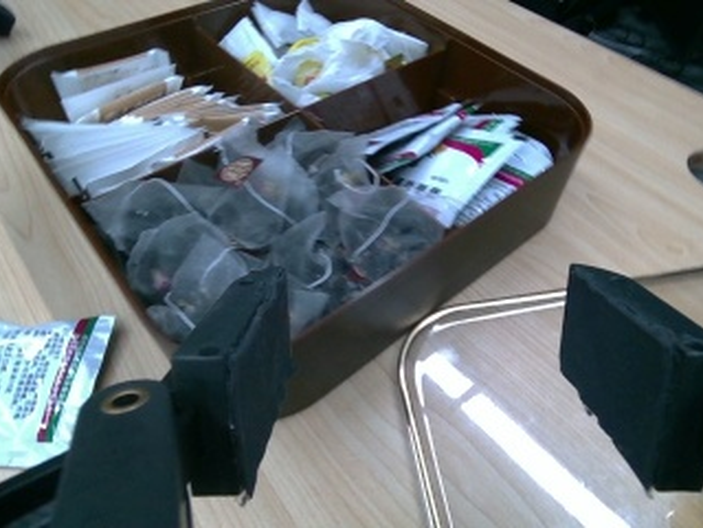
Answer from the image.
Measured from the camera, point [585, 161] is 12.9 inches away.
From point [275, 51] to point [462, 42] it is 5.0 inches.
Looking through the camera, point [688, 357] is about 2.5 inches away.
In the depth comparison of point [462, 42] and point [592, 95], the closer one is point [462, 42].
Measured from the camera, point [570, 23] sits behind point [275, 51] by 51.0 inches.
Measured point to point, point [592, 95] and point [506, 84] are 5.2 inches apart.
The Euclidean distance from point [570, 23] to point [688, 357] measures 76.1 inches.
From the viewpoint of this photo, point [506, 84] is 11.7 inches away.
